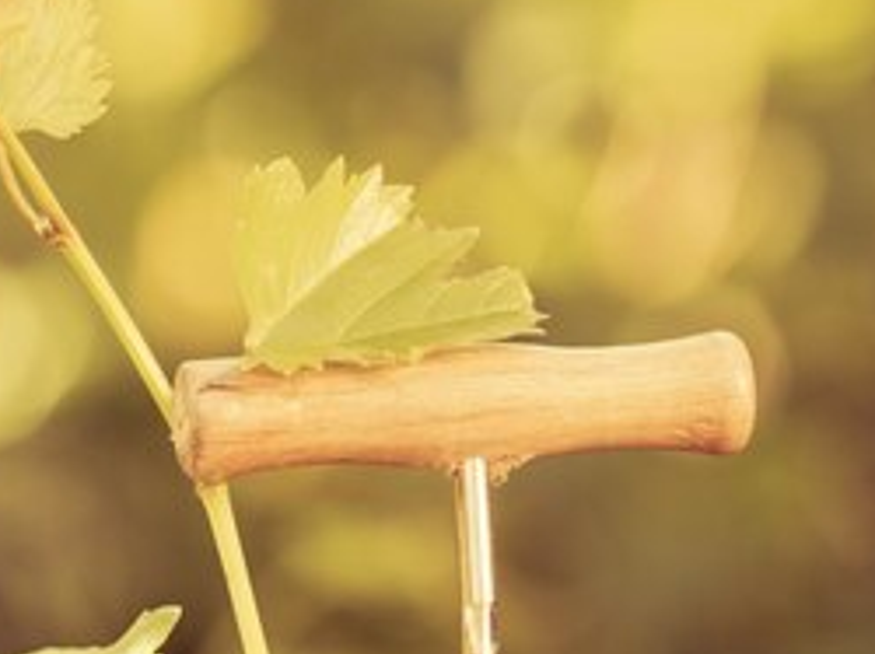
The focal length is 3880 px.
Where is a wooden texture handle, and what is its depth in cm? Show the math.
Pixel: (463, 410)
Edges: (176, 424), (750, 389)
Span in pixels = sqrt((750 - 176)^2 + (424 - 389)^2) = 575 px
Real span ≈ 8.9 cm
Distance = focal length * real span / span in pixels = 3880 * 8.9 / 575 = 60.1 cm
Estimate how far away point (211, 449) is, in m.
0.58
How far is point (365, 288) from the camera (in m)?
0.59
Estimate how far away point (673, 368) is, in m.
0.60
